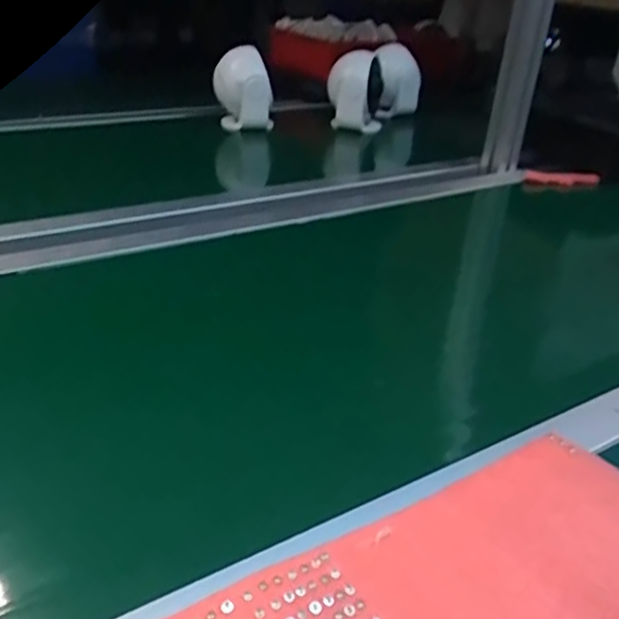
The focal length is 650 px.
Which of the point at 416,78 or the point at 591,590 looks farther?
the point at 416,78

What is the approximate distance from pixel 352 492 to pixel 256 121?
0.689 m

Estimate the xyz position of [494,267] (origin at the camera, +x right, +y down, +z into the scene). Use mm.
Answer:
(354, -80, 1241)

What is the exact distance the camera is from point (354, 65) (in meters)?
1.235

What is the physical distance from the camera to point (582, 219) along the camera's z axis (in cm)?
101.6

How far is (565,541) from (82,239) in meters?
0.565

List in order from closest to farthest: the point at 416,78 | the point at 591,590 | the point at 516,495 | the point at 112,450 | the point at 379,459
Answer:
the point at 591,590
the point at 516,495
the point at 112,450
the point at 379,459
the point at 416,78

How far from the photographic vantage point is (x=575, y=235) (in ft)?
3.452

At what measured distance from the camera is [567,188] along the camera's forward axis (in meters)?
1.002

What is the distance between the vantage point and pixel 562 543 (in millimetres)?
358

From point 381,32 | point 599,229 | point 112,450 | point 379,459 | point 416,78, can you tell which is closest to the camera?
point 112,450

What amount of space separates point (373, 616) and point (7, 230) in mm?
588

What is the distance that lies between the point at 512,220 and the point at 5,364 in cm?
83.7

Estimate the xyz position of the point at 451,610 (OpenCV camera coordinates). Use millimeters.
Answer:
(70, 149, 321)

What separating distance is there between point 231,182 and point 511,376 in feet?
2.347

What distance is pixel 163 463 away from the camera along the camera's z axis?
37.60 inches

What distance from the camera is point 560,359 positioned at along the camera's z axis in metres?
1.333

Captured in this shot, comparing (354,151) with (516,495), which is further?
(354,151)

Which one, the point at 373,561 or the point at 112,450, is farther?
the point at 112,450

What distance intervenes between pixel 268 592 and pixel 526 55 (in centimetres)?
106.2

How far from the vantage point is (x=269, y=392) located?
3.442 ft

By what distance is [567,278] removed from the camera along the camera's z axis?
45.42 inches

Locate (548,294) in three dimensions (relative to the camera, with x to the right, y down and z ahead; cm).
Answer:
(44.9, -2.8, 121.6)
